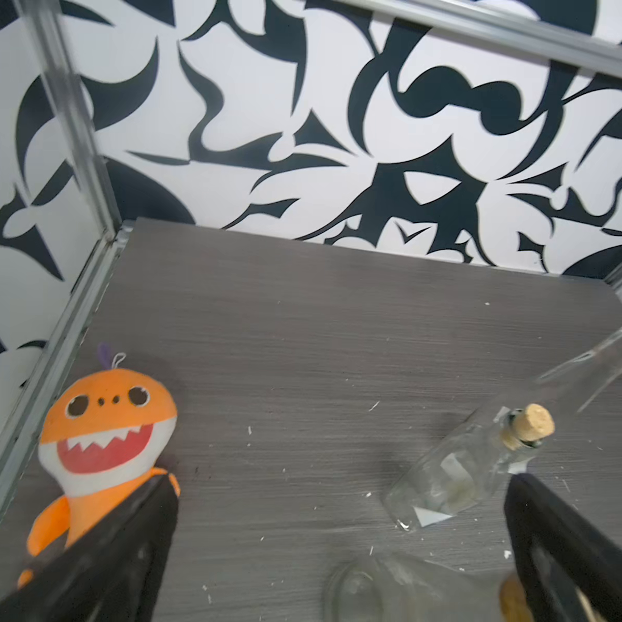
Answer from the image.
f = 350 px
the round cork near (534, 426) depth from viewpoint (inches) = 10
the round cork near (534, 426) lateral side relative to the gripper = right
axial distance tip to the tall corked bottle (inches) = 6
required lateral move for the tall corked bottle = right
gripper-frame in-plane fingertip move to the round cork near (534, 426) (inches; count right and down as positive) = 6, 4
